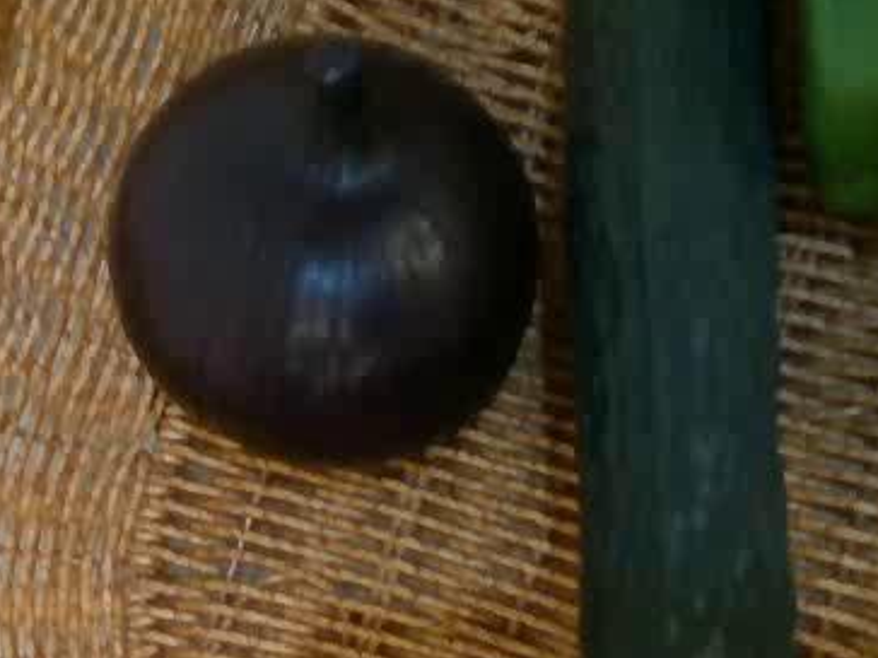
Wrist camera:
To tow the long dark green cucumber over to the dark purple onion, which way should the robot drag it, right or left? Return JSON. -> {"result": "left"}
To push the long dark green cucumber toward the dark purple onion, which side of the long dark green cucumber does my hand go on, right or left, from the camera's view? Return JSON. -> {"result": "right"}
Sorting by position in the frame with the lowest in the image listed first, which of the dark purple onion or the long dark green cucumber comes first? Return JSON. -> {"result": "the long dark green cucumber"}
